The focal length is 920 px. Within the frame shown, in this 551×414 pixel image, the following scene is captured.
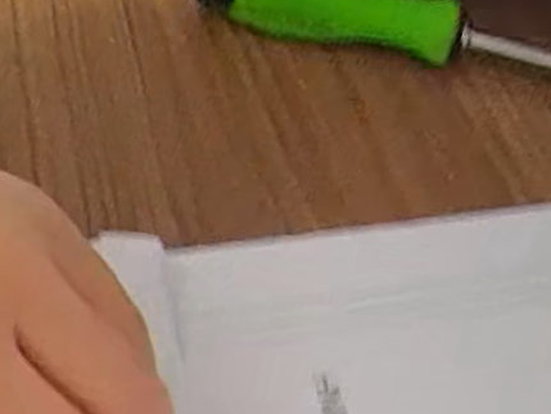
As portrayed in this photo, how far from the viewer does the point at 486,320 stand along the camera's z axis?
0.255m

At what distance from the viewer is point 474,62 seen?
0.315m

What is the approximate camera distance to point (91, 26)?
330mm

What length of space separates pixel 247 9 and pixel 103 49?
53 mm

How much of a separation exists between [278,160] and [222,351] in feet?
0.248

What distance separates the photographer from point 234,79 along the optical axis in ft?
1.018

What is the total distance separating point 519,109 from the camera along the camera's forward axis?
0.305 meters

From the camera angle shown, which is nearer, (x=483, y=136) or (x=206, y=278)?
(x=206, y=278)

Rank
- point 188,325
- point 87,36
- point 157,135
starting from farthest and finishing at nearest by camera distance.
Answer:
1. point 87,36
2. point 157,135
3. point 188,325

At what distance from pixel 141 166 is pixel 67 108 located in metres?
0.036

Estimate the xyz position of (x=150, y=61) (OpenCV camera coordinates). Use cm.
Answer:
(-4.4, -5.1, 32.0)

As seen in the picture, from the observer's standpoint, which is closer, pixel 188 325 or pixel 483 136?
pixel 188 325

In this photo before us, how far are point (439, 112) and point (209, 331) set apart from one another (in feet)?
0.373

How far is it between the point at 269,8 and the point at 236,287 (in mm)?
114

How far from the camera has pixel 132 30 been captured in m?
0.330

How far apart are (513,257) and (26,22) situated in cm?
18.8

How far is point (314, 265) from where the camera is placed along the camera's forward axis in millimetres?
257

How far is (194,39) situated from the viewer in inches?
12.66

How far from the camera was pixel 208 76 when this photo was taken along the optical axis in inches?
12.24

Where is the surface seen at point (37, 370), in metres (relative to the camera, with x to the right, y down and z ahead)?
(-0.043, 0.030, 0.165)

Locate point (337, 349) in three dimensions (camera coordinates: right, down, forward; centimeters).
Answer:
(1.6, 3.8, 24.4)

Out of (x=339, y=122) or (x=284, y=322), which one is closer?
(x=284, y=322)

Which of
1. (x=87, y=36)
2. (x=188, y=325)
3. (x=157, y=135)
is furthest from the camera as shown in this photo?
(x=87, y=36)
